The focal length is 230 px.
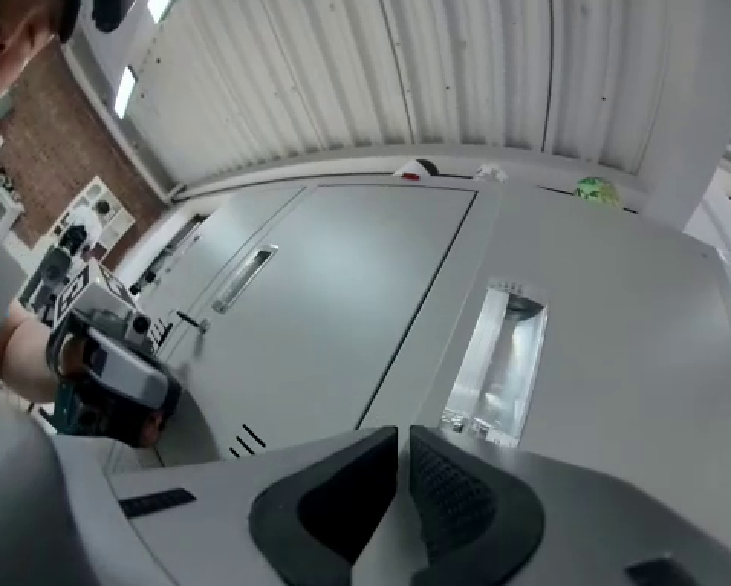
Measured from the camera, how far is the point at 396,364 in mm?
150

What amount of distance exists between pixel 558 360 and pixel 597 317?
0.166ft

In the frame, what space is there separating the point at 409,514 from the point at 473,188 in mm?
316

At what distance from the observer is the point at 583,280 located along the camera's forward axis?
0.136 metres

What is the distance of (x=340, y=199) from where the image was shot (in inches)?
12.90

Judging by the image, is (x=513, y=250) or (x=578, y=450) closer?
(x=578, y=450)

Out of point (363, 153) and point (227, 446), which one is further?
point (363, 153)

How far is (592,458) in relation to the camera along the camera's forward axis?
0.232 feet

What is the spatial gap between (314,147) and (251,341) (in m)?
1.899

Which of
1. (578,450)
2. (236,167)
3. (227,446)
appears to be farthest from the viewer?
(236,167)

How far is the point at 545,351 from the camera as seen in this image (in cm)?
11.9

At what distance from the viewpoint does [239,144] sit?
2050 millimetres

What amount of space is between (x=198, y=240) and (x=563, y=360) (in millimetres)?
604

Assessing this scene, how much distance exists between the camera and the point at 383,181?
1.069 ft

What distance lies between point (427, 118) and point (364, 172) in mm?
488

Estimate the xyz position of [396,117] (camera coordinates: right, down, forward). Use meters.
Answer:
(0.150, -1.037, 1.189)

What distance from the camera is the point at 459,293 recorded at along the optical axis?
0.552 ft

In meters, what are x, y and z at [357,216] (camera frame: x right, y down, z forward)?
(-0.012, -0.095, 0.284)

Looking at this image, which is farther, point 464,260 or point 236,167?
point 236,167

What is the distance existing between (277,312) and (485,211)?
0.236 metres

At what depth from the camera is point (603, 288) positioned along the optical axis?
4.94 inches

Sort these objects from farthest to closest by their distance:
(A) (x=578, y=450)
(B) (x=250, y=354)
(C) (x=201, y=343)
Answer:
1. (C) (x=201, y=343)
2. (B) (x=250, y=354)
3. (A) (x=578, y=450)

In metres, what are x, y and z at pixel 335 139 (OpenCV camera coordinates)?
(-0.238, -1.093, 1.528)
